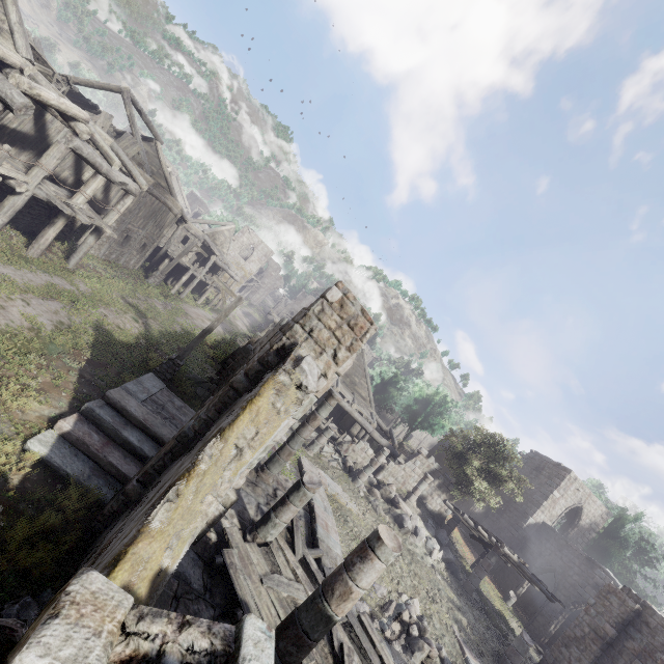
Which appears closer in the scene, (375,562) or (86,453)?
(375,562)

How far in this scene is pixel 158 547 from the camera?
419 centimetres

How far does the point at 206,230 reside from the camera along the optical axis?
32.6 meters

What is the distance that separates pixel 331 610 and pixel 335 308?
4961 millimetres

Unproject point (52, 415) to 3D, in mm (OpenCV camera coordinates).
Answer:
(-6757, 2018, 8023)

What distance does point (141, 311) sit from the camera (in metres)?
18.2

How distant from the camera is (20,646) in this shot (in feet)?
5.98

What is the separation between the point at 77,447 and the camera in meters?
7.66

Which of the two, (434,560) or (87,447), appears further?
(434,560)

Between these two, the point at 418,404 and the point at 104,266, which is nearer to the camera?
the point at 104,266

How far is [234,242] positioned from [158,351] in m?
39.7

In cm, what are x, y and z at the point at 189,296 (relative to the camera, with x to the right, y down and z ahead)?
(-1533, -385, 3569)

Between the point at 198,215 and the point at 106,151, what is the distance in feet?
240

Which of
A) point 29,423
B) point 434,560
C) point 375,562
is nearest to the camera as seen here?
point 375,562

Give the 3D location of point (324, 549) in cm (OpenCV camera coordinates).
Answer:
(-24, 676, 1033)

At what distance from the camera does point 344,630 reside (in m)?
7.64

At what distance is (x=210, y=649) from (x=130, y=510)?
451 cm

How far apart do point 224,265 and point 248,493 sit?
96.6 ft

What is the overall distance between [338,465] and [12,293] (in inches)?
680

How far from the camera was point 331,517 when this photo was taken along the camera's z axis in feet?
42.4

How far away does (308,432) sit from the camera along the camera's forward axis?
11.9 m

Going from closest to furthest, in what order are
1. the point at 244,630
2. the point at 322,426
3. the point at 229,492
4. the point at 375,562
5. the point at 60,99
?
the point at 244,630
the point at 375,562
the point at 229,492
the point at 60,99
the point at 322,426

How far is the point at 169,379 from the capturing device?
13.3 metres
